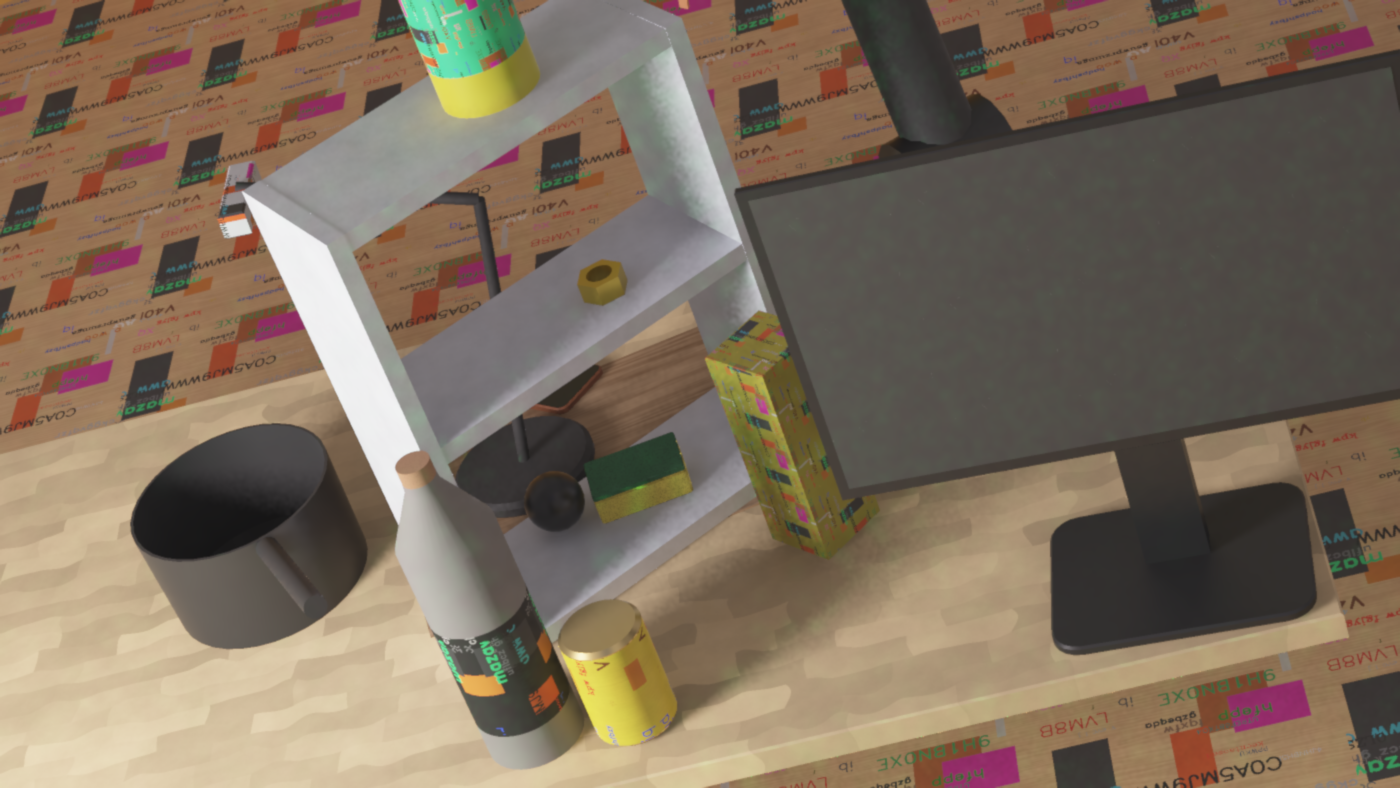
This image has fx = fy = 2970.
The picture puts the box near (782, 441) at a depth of 2.58 meters.
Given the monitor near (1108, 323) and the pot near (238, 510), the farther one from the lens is the pot.
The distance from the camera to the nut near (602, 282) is 2.62 meters.
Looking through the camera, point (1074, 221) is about 2.29 meters away.
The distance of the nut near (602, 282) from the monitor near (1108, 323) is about 0.49 meters.
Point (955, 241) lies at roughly 2.31 meters from the camera.
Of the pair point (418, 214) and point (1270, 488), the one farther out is point (418, 214).
